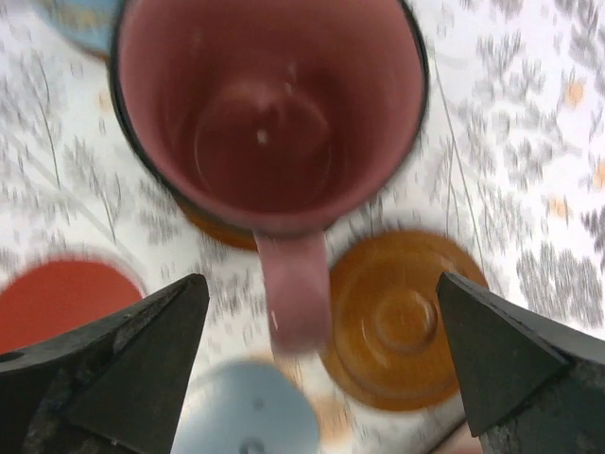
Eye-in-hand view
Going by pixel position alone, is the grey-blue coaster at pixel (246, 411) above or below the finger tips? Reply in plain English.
In the image, the grey-blue coaster at pixel (246, 411) is below the finger tips.
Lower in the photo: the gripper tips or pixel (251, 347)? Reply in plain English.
In the photo, pixel (251, 347) appears lower than the gripper tips.
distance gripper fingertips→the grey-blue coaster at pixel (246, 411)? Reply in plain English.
0.125m from the fingertips.
